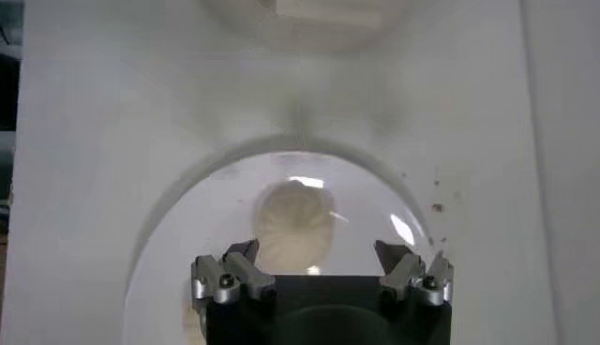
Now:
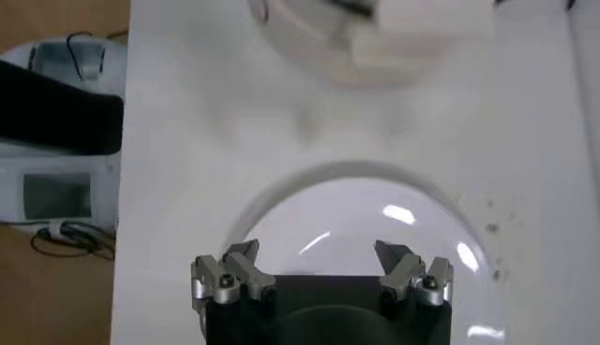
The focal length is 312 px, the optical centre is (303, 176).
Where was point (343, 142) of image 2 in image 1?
[281, 113]
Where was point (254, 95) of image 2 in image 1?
[181, 57]
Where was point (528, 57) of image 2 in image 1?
[478, 32]
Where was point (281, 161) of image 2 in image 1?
[211, 133]
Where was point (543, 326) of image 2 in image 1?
[482, 306]
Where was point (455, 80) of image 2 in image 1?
[403, 51]
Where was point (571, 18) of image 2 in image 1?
out of view
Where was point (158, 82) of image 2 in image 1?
[64, 38]
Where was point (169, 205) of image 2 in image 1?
[76, 181]
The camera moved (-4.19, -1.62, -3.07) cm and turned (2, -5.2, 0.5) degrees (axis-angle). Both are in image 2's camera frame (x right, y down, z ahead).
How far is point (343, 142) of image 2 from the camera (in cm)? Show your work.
Match in image 1: (281, 113)
Lens distortion: small
Corrected for the turn = (281, 113) rotated by (-2, 5.2, -0.5) degrees = (309, 124)
Parallax in x = 309 - 343 = -34 px
Pixels from centre = 309 - 303 = 6 px
Depth = (focal length · move right - pixels from centre · move ahead) / parallax = (312 · (-4.19) - 6 · (-3.07)) / (-34) = (-1307.28 - (-18.42)) / (-34) = -1288.86 / (-34) = 37.9 cm
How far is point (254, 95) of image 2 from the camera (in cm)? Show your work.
Match in image 1: (181, 57)
Lens distortion: small
Corrected for the turn = (181, 57) rotated by (-2, 5.2, -0.5) degrees = (213, 74)
Parallax in x = 213 - 254 = -41 px
Pixels from centre = 213 - 303 = -90 px
Depth = (focal length · move right - pixels from centre · move ahead) / parallax = (312 · (-4.19) - (-90) · (-3.07)) / (-41) = (-1307.28 - 276.3) / (-41) = -1583.58 / (-41) = 38.6 cm
